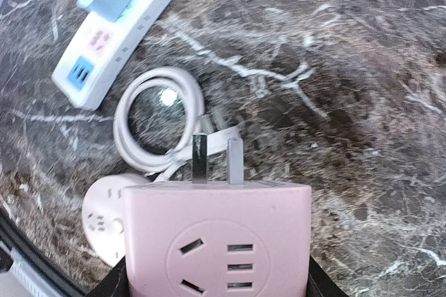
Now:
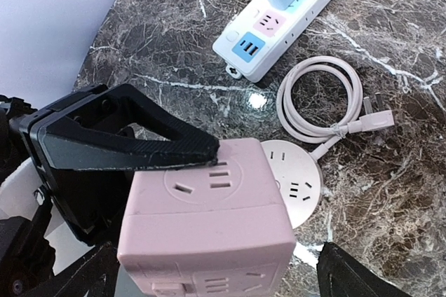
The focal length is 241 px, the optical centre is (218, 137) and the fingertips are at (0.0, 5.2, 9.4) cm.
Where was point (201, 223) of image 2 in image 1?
out of view
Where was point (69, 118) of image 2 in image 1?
out of view
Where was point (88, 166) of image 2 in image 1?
out of view
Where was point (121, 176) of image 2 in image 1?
out of view
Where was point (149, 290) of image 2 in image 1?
out of view
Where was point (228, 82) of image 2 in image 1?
[74, 111]
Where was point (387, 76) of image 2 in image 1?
[236, 80]
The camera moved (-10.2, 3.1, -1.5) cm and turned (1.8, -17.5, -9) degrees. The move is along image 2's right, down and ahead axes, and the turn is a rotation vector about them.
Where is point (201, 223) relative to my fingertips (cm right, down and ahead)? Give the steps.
In image 1: out of view, so can't triangulate
Depth by eye: about 7.4 cm
Right of the camera: about -0.5 cm
Down from the camera: about 2.8 cm
Offset = (right, down, depth) - fingertips = (-0.5, 2.8, 7.4) - (0.0, 5.2, 9.4) = (-0.5, -2.4, -2.0) cm
Between the fingers? no
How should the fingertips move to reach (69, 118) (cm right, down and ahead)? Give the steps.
In image 1: out of view, so can't triangulate
Depth by eye: about 10.4 cm
Right of the camera: about -7.4 cm
Down from the camera: about -1.0 cm
Offset = (right, down, depth) - fingertips = (-7.4, -1.0, 10.4) - (0.0, 5.2, 9.4) = (-7.4, -6.2, 1.0) cm
Between the fingers? no
